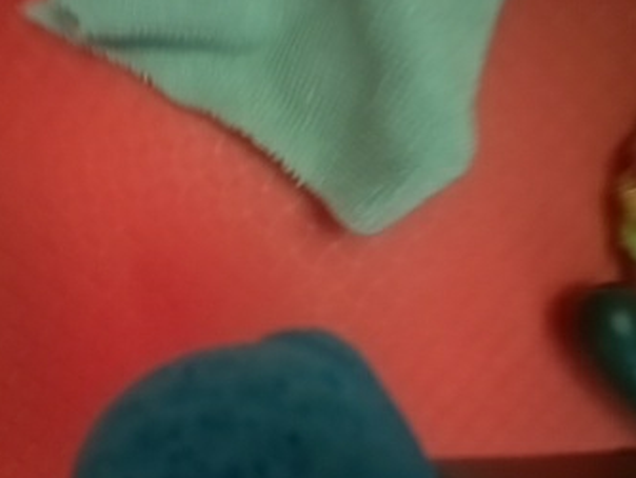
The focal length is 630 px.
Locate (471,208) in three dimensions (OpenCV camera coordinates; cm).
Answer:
(4.3, -0.8, 18.1)

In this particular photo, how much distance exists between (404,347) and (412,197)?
0.185 ft

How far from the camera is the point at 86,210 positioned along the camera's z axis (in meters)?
0.17

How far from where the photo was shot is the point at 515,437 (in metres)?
0.19

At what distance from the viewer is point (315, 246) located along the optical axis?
176 millimetres

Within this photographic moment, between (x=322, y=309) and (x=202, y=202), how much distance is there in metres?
0.04

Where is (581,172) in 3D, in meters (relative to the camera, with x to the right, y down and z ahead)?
(0.074, -0.019, 0.185)

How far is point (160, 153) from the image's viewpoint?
16.7cm

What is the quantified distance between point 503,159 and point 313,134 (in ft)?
0.19

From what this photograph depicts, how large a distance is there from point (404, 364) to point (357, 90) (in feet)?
0.26

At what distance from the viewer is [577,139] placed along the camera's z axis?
18.4 centimetres

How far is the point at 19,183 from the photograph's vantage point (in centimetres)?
16.2

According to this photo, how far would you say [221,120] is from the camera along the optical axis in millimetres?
169

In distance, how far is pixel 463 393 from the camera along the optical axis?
0.612 feet

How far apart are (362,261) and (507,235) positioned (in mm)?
42

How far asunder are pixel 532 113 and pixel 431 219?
40mm

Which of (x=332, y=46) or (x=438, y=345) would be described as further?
(x=438, y=345)

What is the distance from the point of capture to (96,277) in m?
0.17

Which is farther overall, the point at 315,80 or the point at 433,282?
the point at 433,282

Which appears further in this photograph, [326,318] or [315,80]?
[326,318]

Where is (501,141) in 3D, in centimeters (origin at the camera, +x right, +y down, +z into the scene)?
(5.0, -2.7, 18.1)
